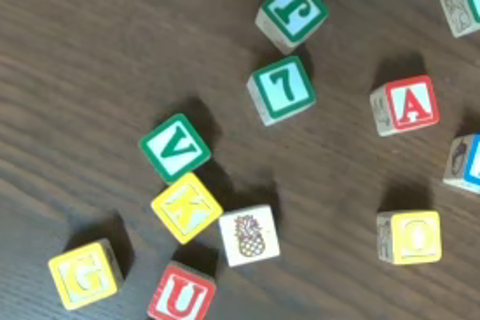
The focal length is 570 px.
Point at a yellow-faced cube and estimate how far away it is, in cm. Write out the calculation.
Location: (185, 205)
Edge pixels: (170, 188), (203, 228)
Span in pixels = √((203 - 170)² + (228 - 188)²) = 52 px
Physical span ≈ 2.9 cm
Depth = focal length · physical span / span in pixels = 570 · 2.9 / 52 = 31.8 cm
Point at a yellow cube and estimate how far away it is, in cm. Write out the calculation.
Location: (84, 270)
Edge pixels: (56, 286), (116, 264)
Span in pixels = √((116 - 56)² + (286 - 264)²) = 64 px
Physical span ≈ 3.5 cm
Depth = focal length · physical span / span in pixels = 570 · 3.5 / 64 = 31.2 cm
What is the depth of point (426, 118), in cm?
34.0
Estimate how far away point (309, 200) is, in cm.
36.0
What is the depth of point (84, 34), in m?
0.345
